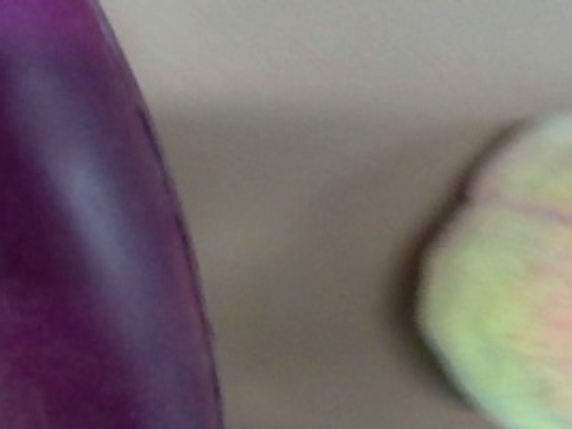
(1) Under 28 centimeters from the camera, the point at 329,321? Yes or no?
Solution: yes
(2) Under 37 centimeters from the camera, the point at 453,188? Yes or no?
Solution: yes
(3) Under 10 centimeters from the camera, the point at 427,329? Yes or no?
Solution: no
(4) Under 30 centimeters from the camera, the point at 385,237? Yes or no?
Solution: yes
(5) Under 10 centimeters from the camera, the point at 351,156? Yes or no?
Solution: no
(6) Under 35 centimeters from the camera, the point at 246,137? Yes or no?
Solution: yes
